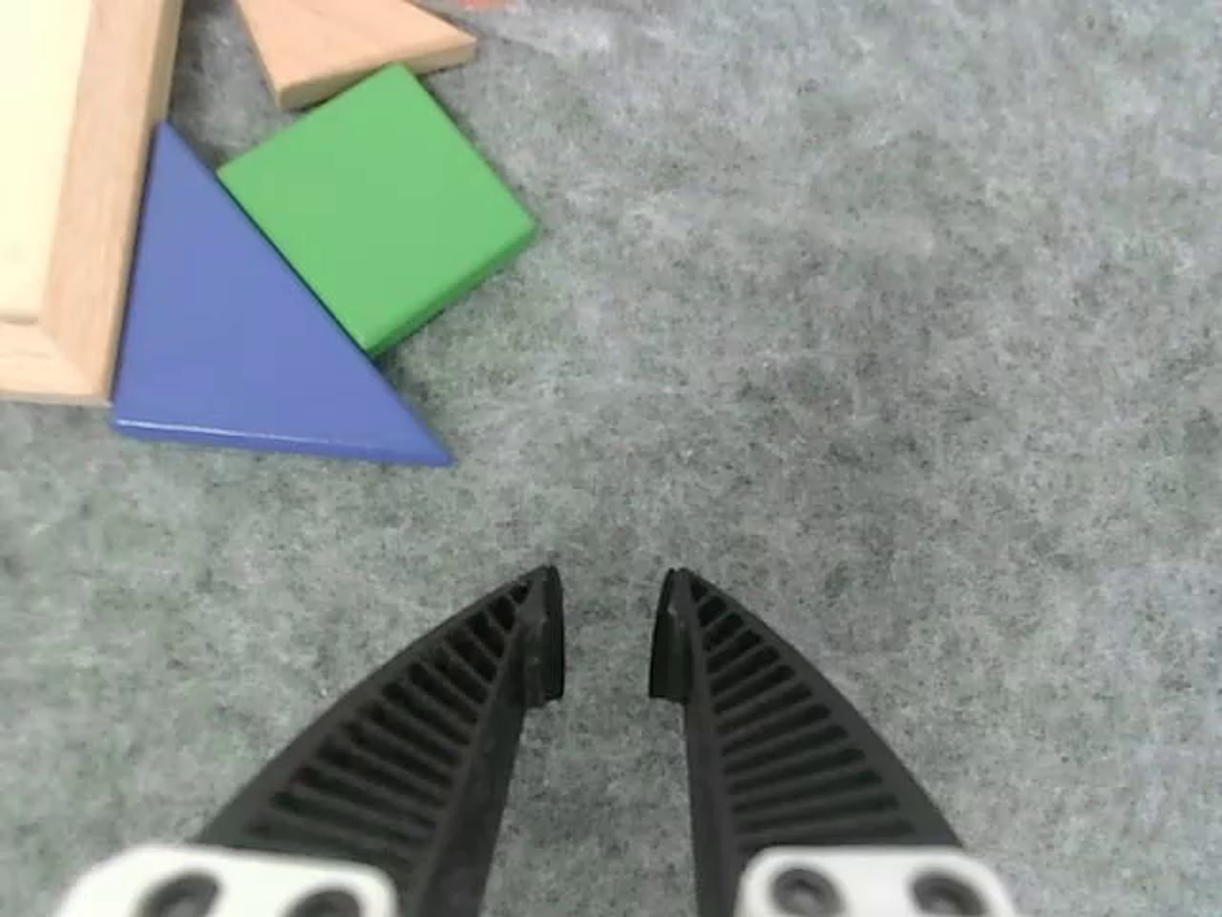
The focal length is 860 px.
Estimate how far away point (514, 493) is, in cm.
14.6
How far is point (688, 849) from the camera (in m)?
0.143
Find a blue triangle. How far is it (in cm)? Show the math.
Location: (239, 344)
Edge pixels: (137, 437), (309, 291)
Span in the image = sqrt((309 - 137)^2 + (437 - 291)^2) = 226 px
True span: about 3.2 cm
Depth = focal length * true span / span in the image = 860 * 3.2 / 226 = 12.2 cm
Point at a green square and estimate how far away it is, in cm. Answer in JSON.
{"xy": [373, 199], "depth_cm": 13.7}
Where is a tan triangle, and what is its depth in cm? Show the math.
Location: (344, 42)
Edge pixels: (258, 54), (472, 54)
Span in the image = 472 - 258 = 214 px
True span: about 3.4 cm
Depth = focal length * true span / span in the image = 860 * 3.4 / 214 = 13.7 cm
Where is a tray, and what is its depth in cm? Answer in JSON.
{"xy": [119, 170], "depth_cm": 13.2}
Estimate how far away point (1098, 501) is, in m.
0.172
